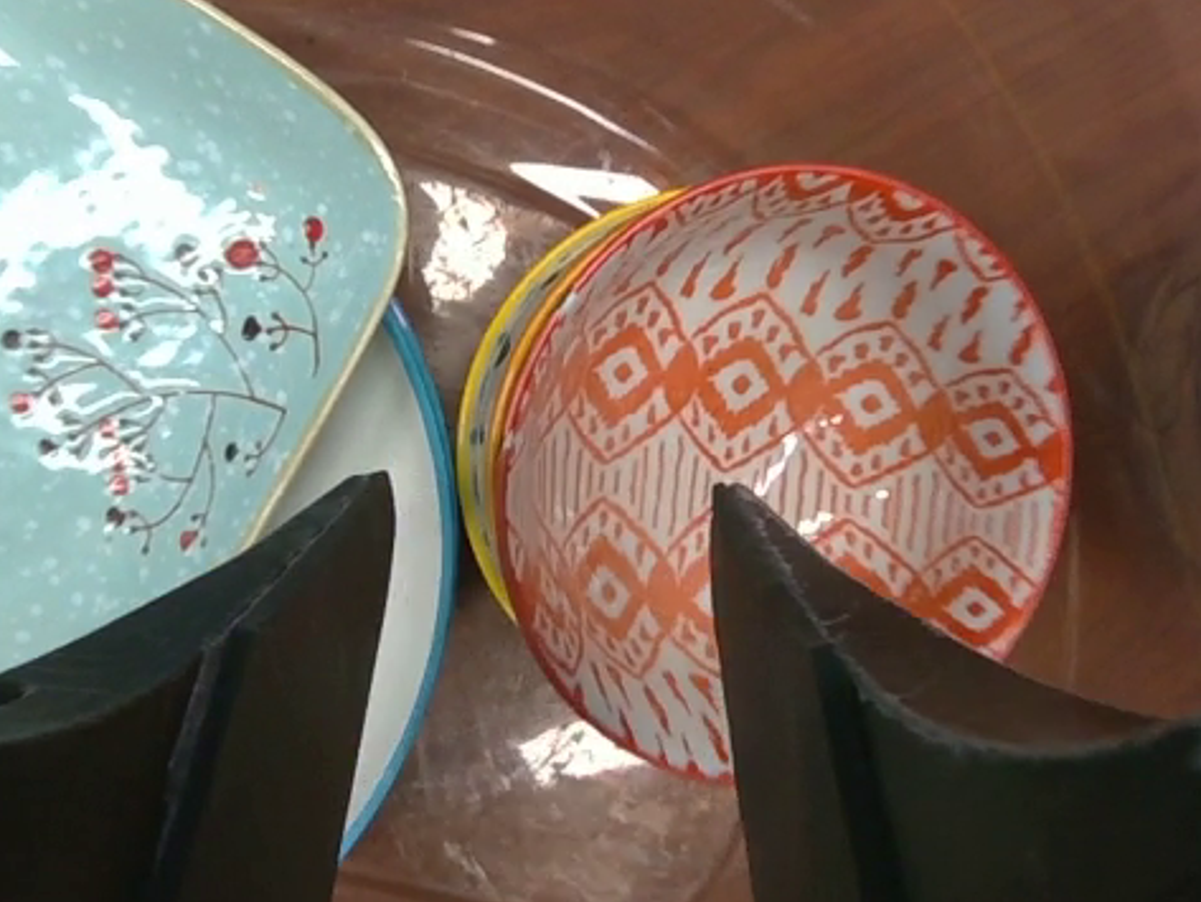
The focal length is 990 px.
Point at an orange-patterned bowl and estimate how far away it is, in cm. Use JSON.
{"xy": [803, 334], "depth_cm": 22.3}
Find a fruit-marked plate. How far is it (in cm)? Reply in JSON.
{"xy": [92, 245], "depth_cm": 19.5}
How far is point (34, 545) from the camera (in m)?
0.196
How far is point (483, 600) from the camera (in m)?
0.267
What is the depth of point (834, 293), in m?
0.217
